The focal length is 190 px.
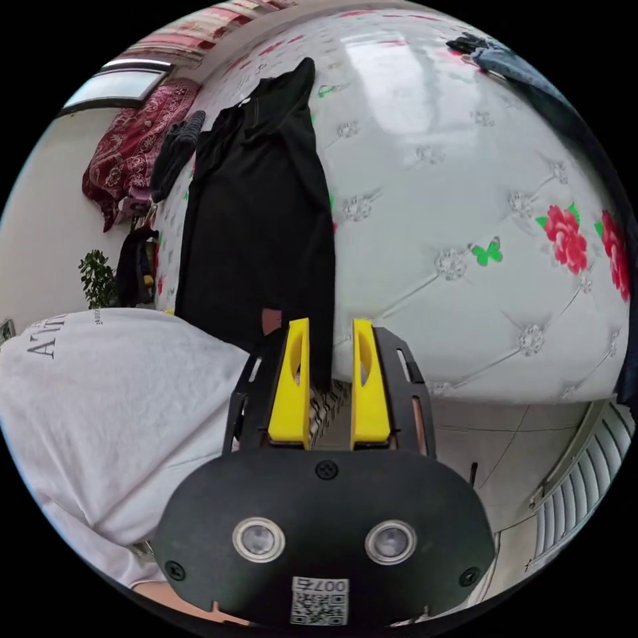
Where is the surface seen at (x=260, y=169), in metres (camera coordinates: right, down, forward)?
(-0.111, -0.292, 0.266)

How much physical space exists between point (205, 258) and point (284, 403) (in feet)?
1.436

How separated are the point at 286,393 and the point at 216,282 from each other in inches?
14.51

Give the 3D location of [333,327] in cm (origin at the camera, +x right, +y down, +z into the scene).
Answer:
(1.7, 0.0, 23.9)

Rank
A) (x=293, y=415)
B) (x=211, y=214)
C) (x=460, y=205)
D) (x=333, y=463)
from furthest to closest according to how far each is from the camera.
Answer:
(x=211, y=214) > (x=460, y=205) > (x=293, y=415) > (x=333, y=463)

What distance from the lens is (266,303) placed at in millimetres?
290

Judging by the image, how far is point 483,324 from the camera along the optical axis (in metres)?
0.149

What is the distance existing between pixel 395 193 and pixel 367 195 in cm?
3.3

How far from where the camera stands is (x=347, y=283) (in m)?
0.221

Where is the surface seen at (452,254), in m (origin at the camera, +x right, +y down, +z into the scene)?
(0.135, -0.074, 0.157)

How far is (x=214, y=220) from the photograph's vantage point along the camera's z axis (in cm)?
34.6

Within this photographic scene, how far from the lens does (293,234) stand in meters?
0.251

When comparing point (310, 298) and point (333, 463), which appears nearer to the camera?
point (333, 463)

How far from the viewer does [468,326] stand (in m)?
0.158

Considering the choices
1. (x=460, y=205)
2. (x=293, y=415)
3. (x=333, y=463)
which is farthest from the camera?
(x=460, y=205)

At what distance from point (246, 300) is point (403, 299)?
25.0cm

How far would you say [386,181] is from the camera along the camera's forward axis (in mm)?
177

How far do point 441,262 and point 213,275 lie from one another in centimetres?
40.9

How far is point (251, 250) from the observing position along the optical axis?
0.293 meters

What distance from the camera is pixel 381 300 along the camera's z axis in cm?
20.3

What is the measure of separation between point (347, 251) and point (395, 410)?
19.5 cm

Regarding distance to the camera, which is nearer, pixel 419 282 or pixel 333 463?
pixel 333 463

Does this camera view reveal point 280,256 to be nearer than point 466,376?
No
